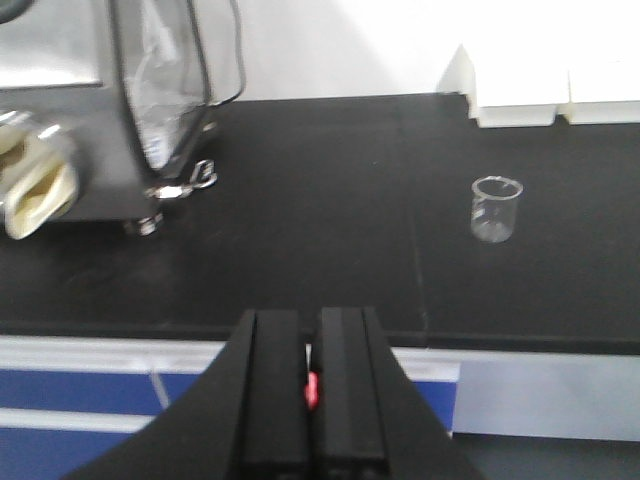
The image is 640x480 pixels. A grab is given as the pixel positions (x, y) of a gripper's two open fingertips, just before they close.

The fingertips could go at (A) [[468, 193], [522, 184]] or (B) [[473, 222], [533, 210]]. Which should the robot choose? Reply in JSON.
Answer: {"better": "B", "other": "misses"}

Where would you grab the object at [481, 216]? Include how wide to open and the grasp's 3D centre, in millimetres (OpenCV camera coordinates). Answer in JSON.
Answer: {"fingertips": [[462, 203], [527, 211]], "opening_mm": 78, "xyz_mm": [236, -12, 632]}

